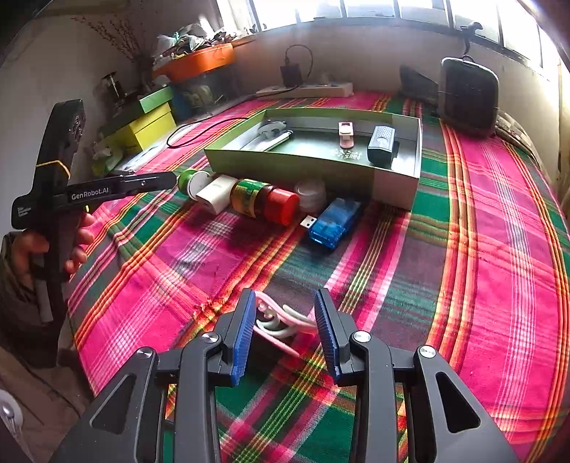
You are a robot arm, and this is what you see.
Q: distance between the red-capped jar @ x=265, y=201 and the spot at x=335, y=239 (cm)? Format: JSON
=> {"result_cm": 6.2}
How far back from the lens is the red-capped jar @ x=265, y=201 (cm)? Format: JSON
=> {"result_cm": 17.4}
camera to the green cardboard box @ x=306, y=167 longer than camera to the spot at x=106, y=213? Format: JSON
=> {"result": false}
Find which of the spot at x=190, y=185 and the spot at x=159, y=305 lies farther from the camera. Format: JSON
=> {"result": "spot at x=190, y=185"}
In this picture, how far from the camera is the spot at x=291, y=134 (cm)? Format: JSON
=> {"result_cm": 30.0}
